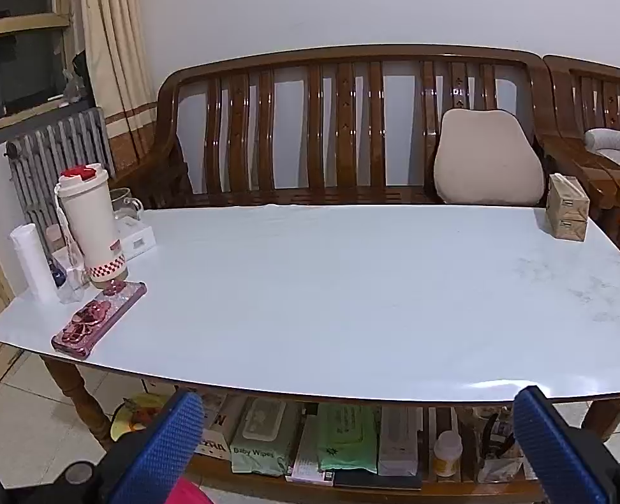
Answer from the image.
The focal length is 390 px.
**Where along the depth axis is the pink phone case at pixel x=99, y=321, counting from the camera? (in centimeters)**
Around 48.7 cm.

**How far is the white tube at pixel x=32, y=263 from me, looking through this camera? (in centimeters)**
The camera is 53.6 cm from the white tube at pixel x=32, y=263.

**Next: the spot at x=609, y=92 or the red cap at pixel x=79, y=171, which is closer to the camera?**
The red cap at pixel x=79, y=171.

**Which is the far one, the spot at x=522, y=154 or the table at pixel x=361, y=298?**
The spot at x=522, y=154 is deeper.

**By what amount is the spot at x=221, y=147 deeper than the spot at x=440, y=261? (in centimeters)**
I'd say 115.0 cm.

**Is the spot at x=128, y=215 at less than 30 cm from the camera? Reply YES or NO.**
NO

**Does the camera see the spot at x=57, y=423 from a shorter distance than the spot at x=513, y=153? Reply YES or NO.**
YES

